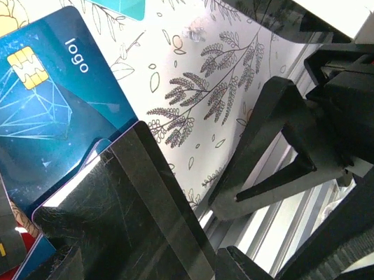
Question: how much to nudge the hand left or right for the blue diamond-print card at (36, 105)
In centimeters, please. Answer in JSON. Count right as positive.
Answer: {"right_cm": -3.5}

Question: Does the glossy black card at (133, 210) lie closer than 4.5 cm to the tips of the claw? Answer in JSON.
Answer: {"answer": true}

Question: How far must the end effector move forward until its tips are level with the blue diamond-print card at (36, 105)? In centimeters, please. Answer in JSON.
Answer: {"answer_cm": 1.8}

